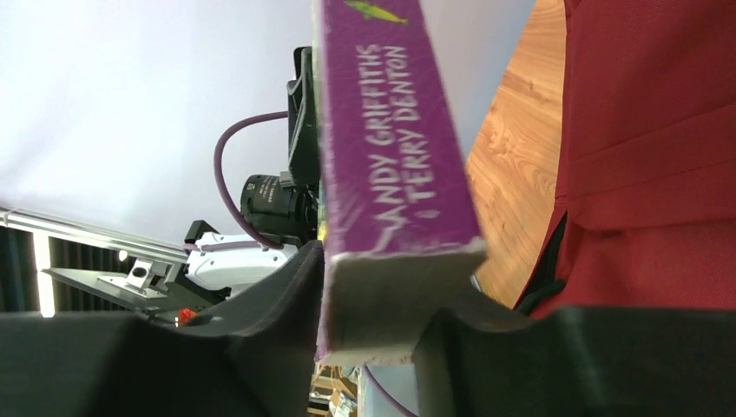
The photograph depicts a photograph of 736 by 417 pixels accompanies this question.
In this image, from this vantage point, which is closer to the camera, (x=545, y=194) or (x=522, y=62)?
(x=545, y=194)

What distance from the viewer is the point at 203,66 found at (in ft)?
2.139

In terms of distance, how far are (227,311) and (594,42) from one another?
1.042 feet

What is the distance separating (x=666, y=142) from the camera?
0.205 metres

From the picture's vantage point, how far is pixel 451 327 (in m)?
0.071

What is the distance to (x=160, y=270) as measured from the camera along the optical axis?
2.754 ft

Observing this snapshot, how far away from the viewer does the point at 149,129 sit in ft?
2.311

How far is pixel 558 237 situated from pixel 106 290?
2.548ft

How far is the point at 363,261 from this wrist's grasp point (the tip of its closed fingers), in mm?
90

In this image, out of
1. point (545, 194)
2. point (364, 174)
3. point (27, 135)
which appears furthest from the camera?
point (27, 135)

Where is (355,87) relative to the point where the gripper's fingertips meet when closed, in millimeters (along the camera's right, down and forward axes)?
(4, -42, -73)

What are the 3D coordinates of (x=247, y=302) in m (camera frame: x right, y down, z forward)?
(-0.027, 0.022, 0.086)

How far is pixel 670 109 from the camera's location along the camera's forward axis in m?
0.207

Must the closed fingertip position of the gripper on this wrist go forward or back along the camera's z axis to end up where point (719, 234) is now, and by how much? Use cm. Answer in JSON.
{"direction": "forward", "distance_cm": 3.2}

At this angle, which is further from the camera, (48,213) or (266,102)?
(48,213)

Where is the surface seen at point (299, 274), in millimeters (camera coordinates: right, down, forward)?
(-19, 19, 106)

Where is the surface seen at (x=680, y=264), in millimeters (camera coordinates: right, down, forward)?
(170, 31, 197)

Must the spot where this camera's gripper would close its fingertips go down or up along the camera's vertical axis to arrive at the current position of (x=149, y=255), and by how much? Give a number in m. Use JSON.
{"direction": "down", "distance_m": 0.092}

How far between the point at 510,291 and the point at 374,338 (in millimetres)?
392

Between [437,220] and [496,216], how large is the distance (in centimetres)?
49.3

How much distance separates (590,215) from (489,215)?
0.925 feet

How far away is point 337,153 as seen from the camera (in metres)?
0.068

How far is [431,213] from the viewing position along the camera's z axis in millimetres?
63

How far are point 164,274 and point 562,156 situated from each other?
0.833 metres

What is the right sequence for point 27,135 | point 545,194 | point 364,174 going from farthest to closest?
point 27,135 → point 545,194 → point 364,174

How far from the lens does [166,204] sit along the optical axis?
2.554 feet

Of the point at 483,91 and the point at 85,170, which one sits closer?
the point at 483,91
